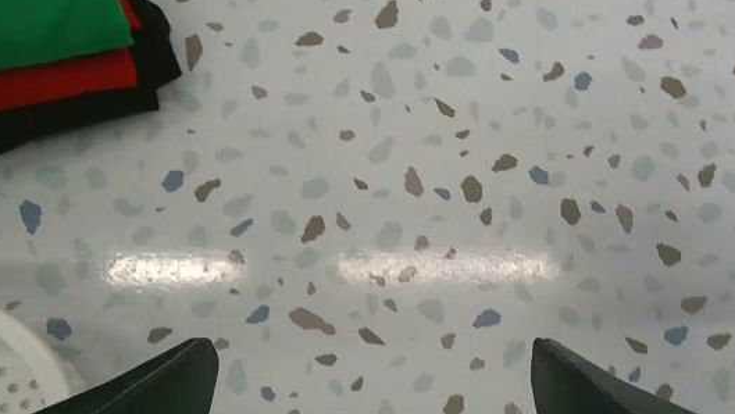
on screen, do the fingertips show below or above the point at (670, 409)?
In the frame, the fingertips are above the point at (670, 409).
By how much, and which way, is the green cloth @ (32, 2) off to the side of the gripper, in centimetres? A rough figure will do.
Should be 17 centimetres left.
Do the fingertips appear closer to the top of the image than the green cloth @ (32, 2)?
No.
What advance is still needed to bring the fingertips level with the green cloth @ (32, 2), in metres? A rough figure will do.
Approx. 0.19 metres.
